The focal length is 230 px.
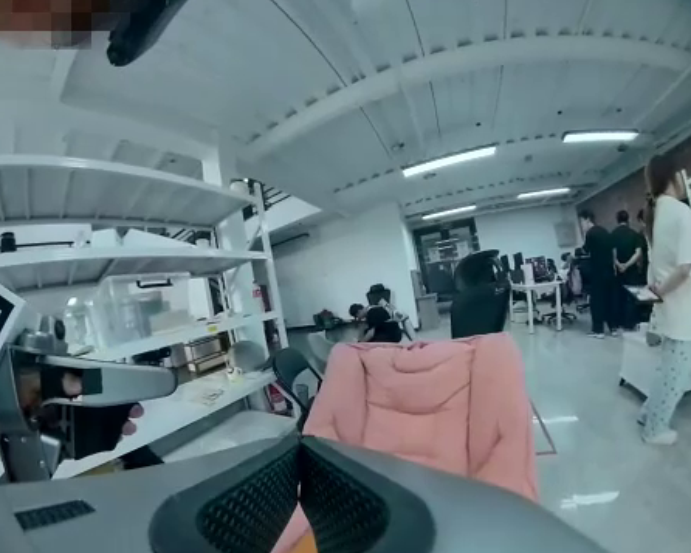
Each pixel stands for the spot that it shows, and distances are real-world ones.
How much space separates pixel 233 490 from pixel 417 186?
16.877 ft

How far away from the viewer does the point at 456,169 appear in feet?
13.39

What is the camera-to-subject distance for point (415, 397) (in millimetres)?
690

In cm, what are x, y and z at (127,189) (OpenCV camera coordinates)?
(-113.2, -53.6, 93.6)

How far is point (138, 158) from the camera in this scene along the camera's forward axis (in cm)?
187.3

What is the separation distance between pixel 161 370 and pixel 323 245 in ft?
17.63

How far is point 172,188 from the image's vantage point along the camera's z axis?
1.11 meters

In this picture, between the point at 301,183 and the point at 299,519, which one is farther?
the point at 301,183

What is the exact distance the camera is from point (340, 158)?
3258mm

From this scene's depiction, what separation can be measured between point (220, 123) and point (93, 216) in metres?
1.53

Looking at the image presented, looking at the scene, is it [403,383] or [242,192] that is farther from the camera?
[242,192]

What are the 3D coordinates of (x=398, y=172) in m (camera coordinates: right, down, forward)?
(0.901, -1.715, 3.868)

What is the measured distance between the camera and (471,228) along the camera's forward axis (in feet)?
17.45

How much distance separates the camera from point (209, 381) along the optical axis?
1.29 meters

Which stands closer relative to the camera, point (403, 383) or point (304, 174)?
point (403, 383)

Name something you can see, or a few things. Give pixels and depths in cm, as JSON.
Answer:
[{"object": "chair", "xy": [426, 397], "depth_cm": 67.7}]

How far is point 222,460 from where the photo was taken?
0.191 feet

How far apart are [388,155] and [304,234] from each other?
2.81m
